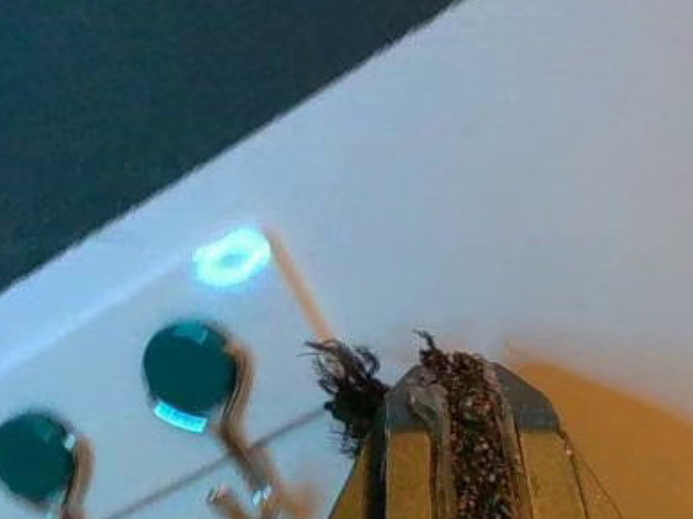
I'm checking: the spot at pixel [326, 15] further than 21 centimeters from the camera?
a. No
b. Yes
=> a
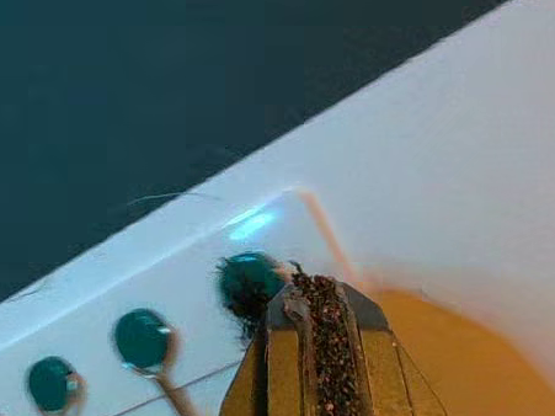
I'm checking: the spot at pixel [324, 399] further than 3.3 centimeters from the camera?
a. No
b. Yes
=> b
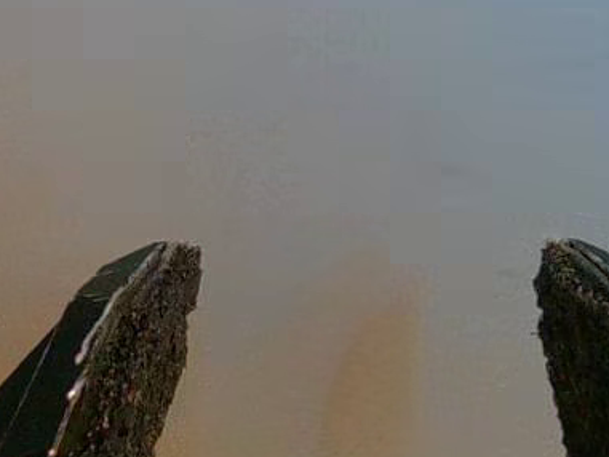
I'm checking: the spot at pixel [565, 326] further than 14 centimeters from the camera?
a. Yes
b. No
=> b
